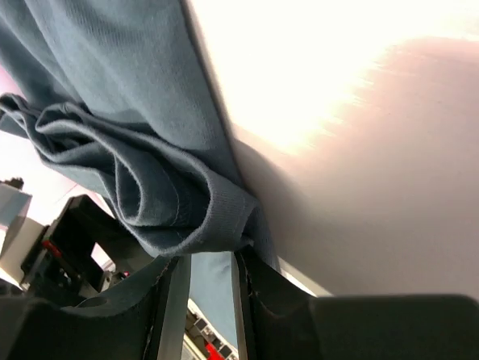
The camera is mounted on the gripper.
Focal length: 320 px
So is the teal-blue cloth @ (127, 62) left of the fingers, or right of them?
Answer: From the hand's current position, the teal-blue cloth @ (127, 62) is to the left.
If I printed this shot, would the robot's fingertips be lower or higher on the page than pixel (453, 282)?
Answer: The robot's fingertips are higher in the shot.
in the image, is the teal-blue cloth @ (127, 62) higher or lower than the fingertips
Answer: The teal-blue cloth @ (127, 62) is higher in the image.
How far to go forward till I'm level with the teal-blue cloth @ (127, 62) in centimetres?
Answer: Depth-wise, along the approach, the teal-blue cloth @ (127, 62) lies in front of the fingers by 2.6 centimetres.
